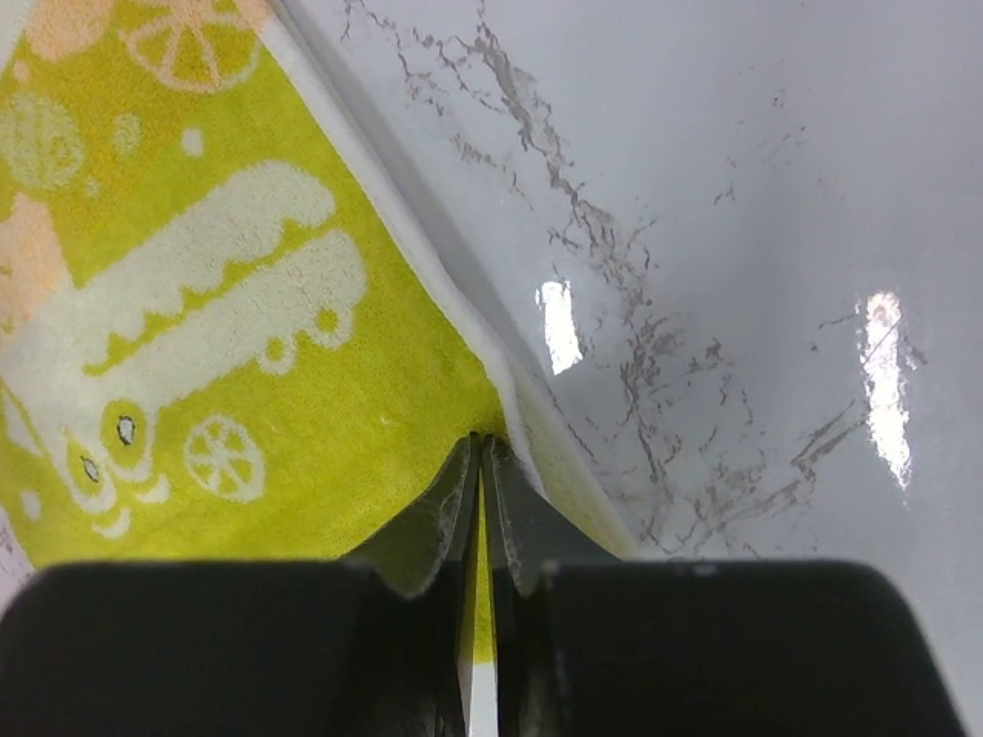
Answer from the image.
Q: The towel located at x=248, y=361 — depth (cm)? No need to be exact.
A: roughly 17 cm
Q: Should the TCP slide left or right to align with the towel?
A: left
